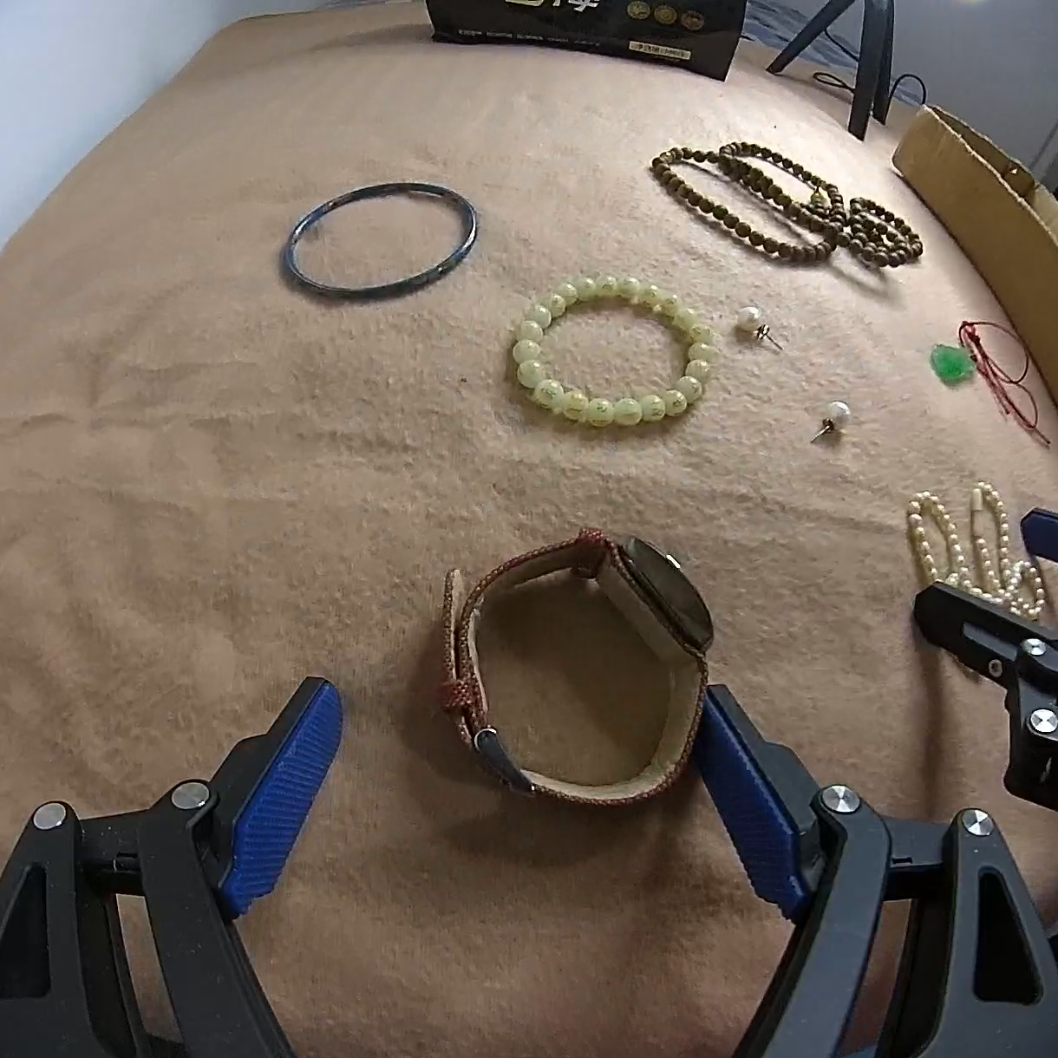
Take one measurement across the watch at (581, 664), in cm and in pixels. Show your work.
True span ~ 5.5 cm
Endpoints: (444, 646), (706, 682)
Span in the image = sqrt((706 - 444)**2 + (682 - 646)**2) = 264 px
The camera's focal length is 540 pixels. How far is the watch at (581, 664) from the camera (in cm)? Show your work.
Distance from the camera = focal length * true span / span in the image = 540 * 5.5 / 264 = 11.2 cm
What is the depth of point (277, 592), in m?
0.123
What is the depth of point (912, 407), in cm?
14.9
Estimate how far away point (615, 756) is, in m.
0.112
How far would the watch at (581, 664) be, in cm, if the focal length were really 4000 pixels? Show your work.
Distance from the camera = focal length * true span / span in the image = 4000 * 5.5 / 264 = 83.3 cm
